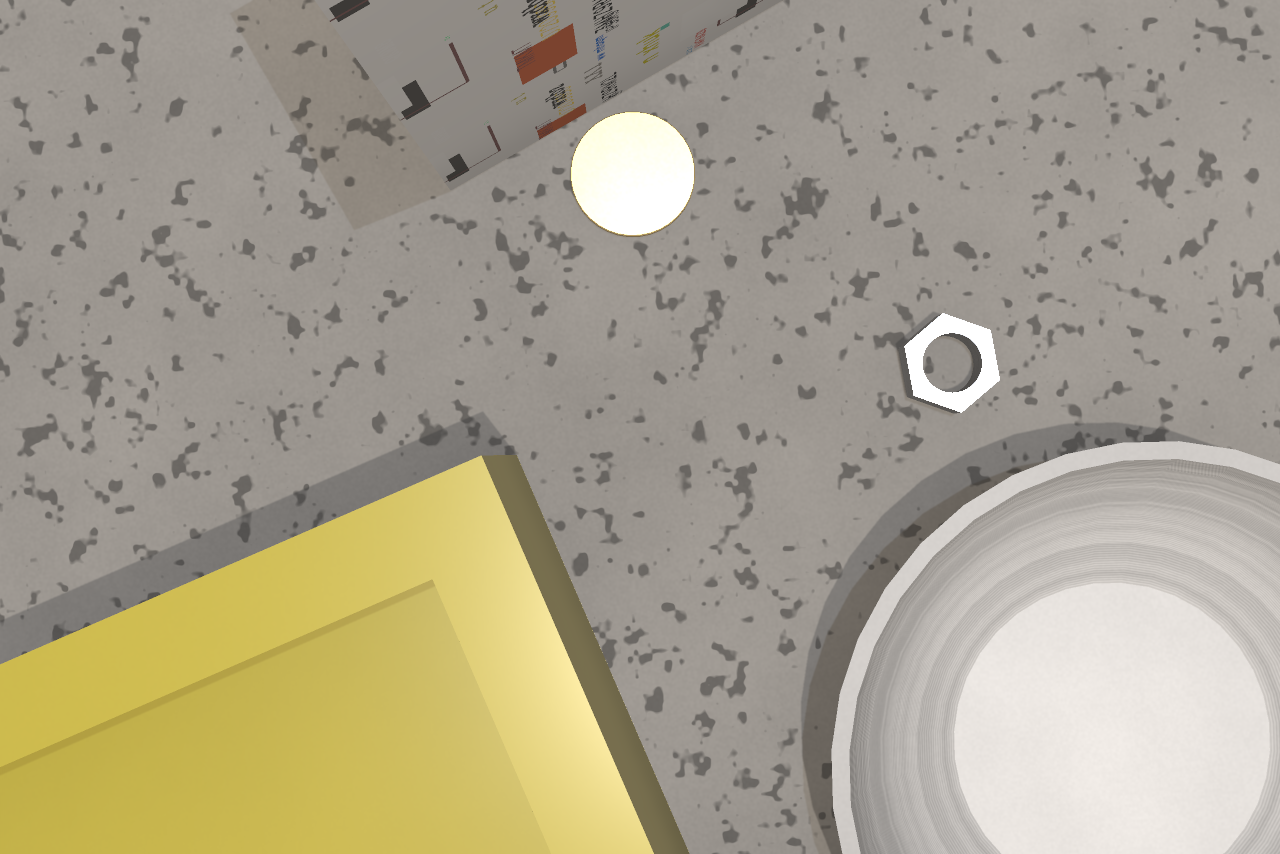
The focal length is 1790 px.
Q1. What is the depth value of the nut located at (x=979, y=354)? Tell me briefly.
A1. About 327 mm from the camera.

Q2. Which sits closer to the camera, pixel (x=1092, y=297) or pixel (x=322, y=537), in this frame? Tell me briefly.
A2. Pixel (x=322, y=537), I think.

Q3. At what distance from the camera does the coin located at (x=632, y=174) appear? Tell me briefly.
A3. The coin located at (x=632, y=174) sits about 333 mm away.

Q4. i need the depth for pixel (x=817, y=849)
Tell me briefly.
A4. Somewhere near 333 mm.

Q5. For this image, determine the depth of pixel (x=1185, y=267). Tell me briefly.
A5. The depth is 335 mm.

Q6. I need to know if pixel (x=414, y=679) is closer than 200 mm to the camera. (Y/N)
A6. N

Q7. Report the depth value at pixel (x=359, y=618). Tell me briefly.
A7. Roughly 331 mm.

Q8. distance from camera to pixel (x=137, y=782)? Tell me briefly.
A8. Looks like 330 mm.

